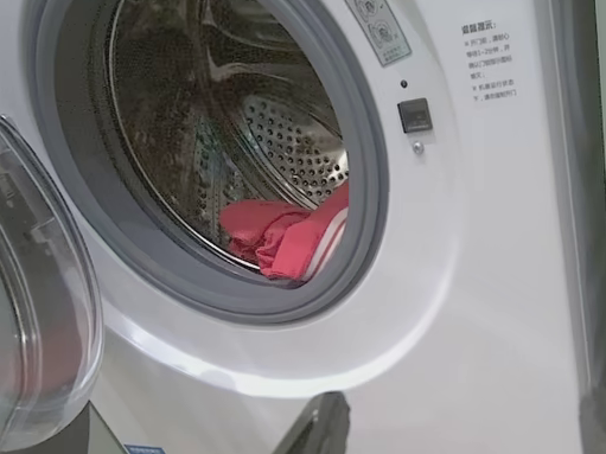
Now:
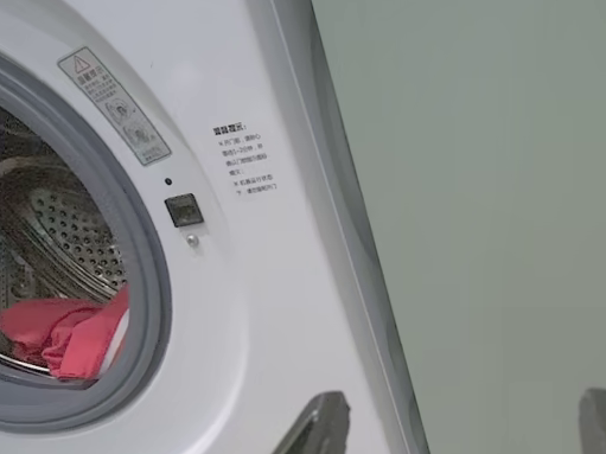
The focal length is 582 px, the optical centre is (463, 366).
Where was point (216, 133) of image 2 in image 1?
[464, 31]
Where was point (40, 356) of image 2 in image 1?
[254, 253]
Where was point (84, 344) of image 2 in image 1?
[294, 246]
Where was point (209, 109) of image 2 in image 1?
[461, 4]
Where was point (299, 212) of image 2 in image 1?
[534, 123]
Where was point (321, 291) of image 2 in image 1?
[541, 210]
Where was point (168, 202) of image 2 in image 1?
[401, 106]
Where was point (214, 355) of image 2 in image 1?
[419, 267]
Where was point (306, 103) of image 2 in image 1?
[560, 1]
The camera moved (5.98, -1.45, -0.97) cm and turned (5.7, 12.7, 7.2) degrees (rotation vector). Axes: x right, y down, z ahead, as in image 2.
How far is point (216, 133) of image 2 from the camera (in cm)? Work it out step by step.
Same point in image 1: (464, 31)
Lens distortion: small
Without the rotation = (464, 31) rotated by (-5.7, -12.7, -7.2) degrees = (298, 106)
Shift in x = 298 - 216 = 82 px
Pixels from centre = 298 - 463 = -165 px
Depth = (focal length · move right - pixels from centre · move ahead) / shift = (582 · 5.98 - (-165) · (-0.97)) / 82 = (3480.36 - 160.05) / 82 = 3320.31 / 82 = 40.5 cm
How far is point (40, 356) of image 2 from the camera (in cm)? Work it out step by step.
Same point in image 1: (254, 253)
Lens distortion: too large to triangulate
Depth ≈ 62.2 cm
